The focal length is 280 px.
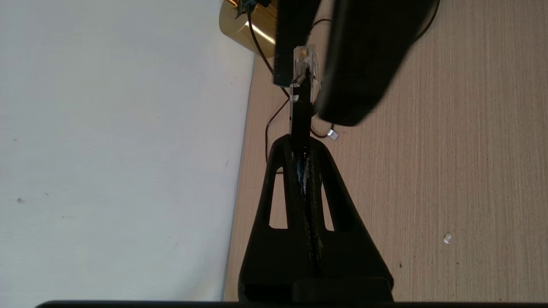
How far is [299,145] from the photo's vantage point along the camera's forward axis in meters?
0.12
